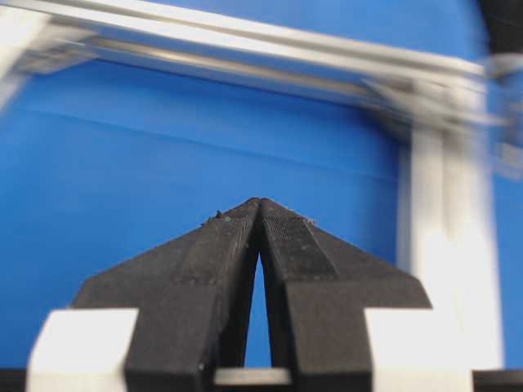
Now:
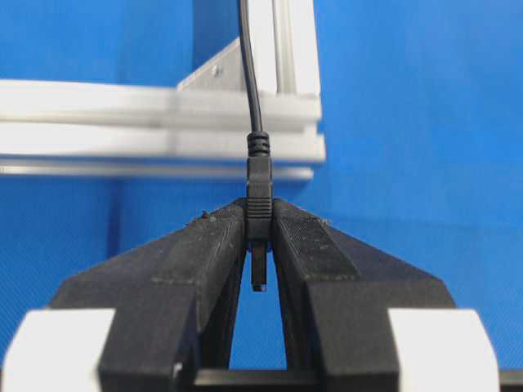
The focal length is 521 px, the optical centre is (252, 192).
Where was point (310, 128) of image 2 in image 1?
out of view
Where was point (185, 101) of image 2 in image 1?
out of view
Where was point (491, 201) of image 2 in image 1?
out of view
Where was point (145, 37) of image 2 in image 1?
out of view
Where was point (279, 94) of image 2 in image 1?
out of view
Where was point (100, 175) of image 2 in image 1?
out of view
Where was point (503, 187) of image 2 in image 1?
out of view
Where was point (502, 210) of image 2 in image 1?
out of view
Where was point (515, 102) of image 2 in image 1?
out of view
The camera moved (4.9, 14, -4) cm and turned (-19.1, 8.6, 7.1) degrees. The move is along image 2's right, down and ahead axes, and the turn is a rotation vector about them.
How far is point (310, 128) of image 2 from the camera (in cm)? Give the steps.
Match in image 1: out of view, so can't triangulate
Depth ≈ 20.4 cm
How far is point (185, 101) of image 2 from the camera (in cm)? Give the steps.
Match in image 1: out of view, so can't triangulate
Depth ≈ 19.4 cm
